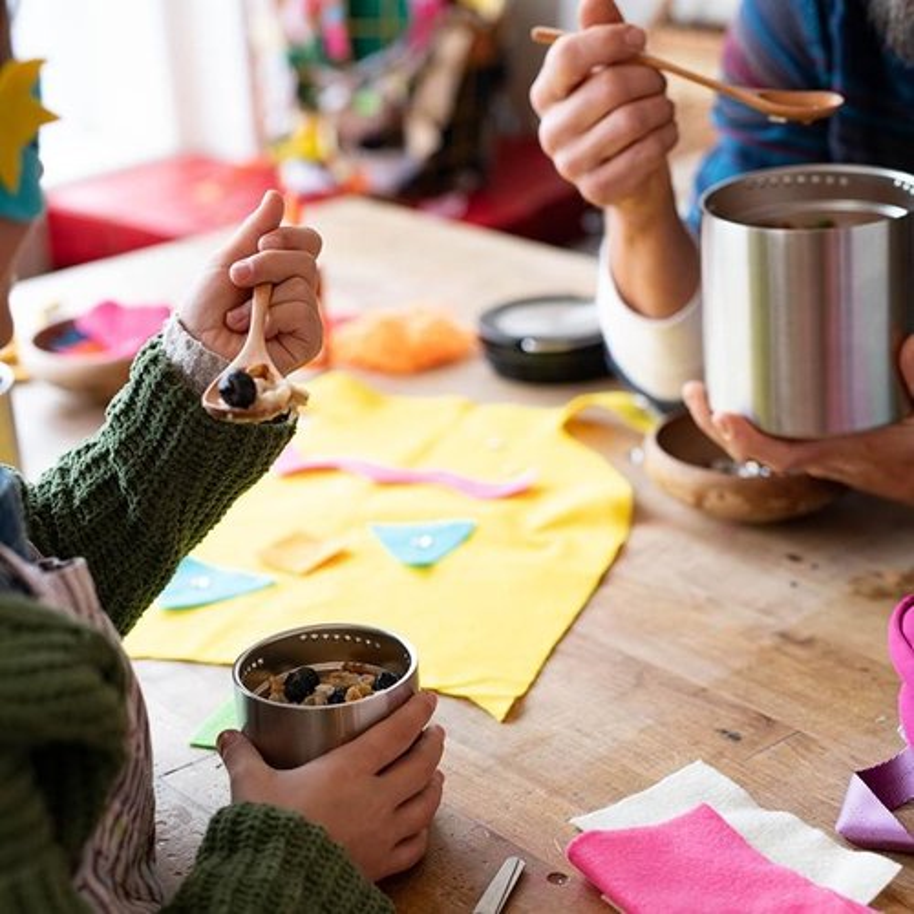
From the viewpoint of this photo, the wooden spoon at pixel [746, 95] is 1.65 m away.
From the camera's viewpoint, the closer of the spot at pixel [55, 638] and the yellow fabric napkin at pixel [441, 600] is the spot at pixel [55, 638].
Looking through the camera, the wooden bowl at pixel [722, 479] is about 1.60 m away.
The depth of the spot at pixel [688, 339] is 1.76 m.
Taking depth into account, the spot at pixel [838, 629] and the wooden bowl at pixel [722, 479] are 0.15 m apart.
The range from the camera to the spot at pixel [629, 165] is 1.66 m.
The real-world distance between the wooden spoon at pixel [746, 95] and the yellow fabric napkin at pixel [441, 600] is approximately 0.41 m.
